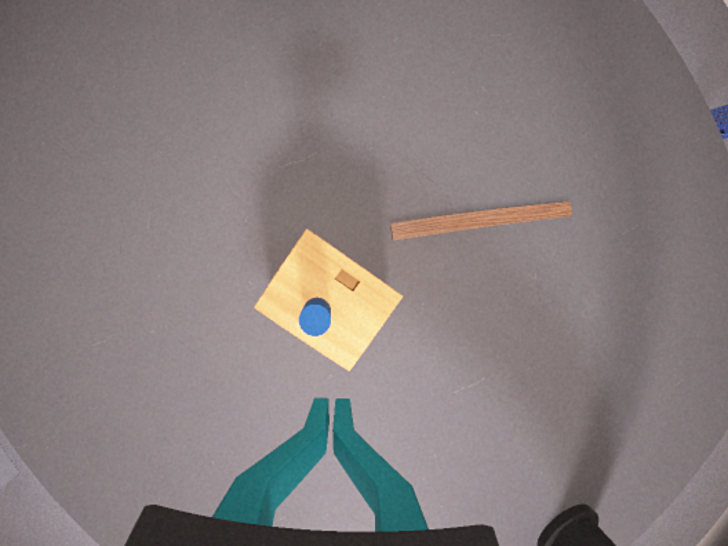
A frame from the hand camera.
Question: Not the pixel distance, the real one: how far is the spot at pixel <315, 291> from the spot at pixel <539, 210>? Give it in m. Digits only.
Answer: 0.213

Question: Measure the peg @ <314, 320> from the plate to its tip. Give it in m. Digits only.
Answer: 0.030

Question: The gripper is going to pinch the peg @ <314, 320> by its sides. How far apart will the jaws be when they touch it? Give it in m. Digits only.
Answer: 0.017

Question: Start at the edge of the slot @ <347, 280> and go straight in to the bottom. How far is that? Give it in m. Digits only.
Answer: 0.013

